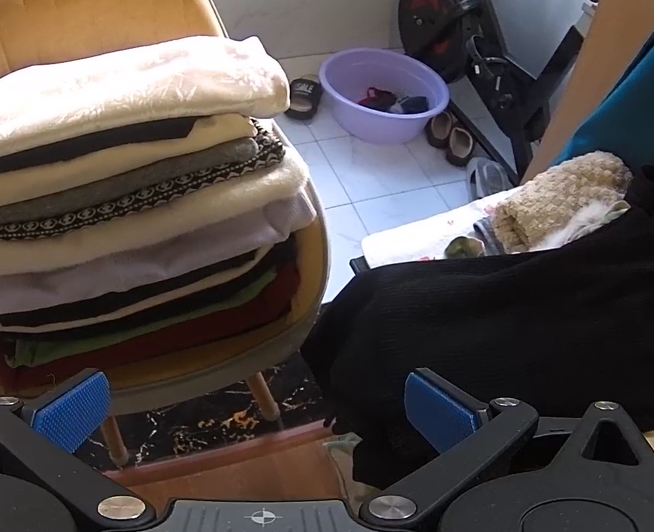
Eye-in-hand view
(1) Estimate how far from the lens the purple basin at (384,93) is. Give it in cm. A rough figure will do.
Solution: The distance between the lens and the purple basin at (384,93) is 176 cm.
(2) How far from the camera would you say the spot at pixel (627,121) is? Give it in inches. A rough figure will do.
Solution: The spot at pixel (627,121) lies at roughly 26 in from the camera.
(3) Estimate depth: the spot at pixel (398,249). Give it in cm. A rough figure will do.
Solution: The z-distance from the camera to the spot at pixel (398,249) is 63 cm.
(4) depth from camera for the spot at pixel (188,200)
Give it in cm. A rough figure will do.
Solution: Measured from the camera, the spot at pixel (188,200) is 48 cm away.
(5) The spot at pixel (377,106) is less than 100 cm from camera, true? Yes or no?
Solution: no
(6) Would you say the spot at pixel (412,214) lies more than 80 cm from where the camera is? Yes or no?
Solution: yes
